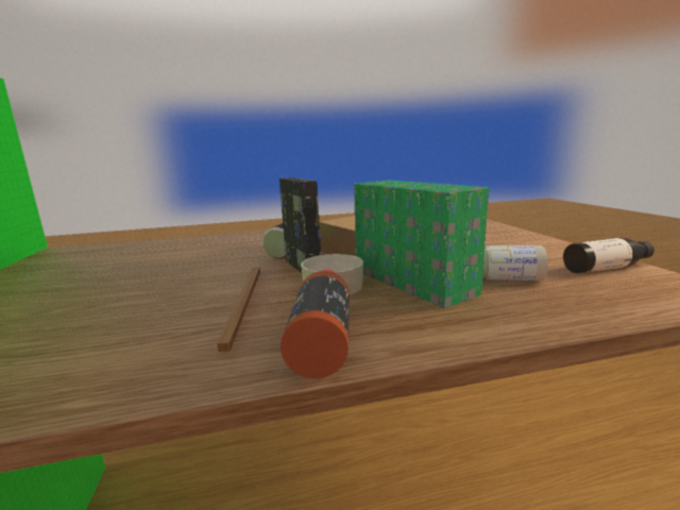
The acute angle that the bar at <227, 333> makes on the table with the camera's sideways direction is 85 deg.
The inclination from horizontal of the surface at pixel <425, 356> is 0 deg.
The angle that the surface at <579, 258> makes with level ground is 90 deg.
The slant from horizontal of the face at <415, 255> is 90 deg.
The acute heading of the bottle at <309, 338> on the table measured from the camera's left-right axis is 88 deg.
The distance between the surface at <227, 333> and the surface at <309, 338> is 13.5 cm.
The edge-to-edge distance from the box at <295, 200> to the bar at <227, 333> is 6.2 cm.
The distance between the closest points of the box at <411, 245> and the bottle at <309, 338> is 9.6 cm.
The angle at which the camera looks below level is 16 deg.
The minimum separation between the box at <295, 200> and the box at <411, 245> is 6.3 cm.
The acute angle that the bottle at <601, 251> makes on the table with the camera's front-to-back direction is 77 deg.
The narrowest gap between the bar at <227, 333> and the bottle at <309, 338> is 7.1 cm.
